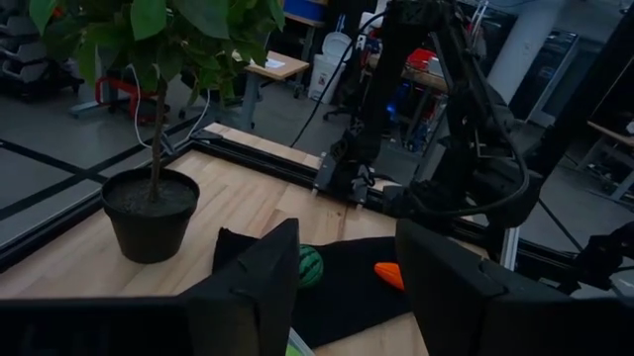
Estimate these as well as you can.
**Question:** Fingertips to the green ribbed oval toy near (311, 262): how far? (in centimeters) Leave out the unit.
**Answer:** 36.1

